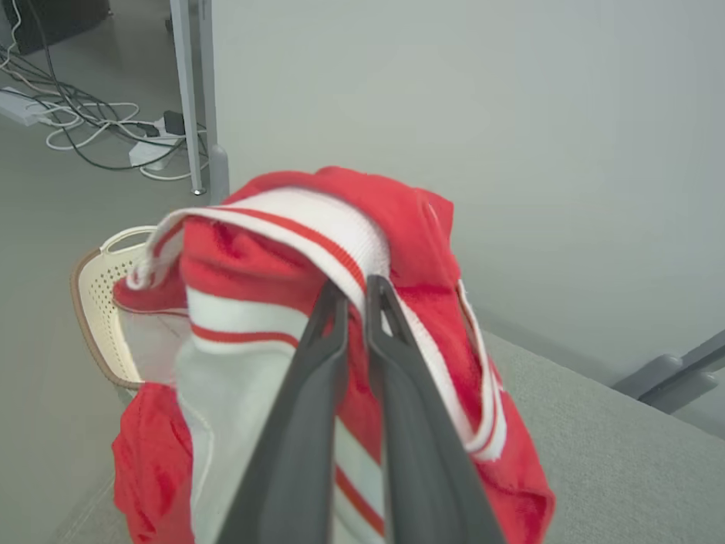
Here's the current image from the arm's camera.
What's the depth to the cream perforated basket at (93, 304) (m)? 0.638 metres
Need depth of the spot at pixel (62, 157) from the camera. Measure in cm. 107.3 centimetres
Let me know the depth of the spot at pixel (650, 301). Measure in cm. 59.8 centimetres
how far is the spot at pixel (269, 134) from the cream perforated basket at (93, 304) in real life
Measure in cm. 43.4 centimetres
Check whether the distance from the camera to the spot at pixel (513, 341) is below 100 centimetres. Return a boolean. True
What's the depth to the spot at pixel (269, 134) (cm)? 71.6 centimetres
